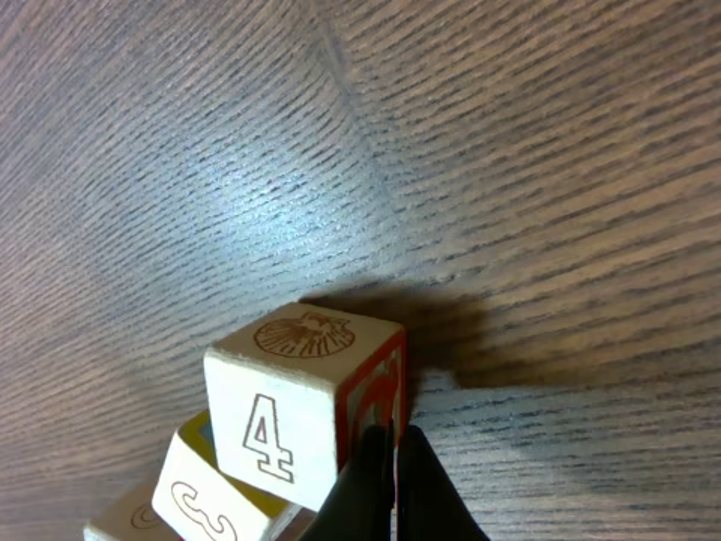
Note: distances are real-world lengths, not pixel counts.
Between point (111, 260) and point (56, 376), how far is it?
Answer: 7.0 cm.
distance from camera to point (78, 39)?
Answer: 13.3 cm.
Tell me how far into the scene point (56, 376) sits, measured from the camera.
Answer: 19.1 cm.
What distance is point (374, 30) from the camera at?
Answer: 9.1 cm.
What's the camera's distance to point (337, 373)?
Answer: 8.6 cm.
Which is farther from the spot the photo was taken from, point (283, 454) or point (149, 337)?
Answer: Point (149, 337).
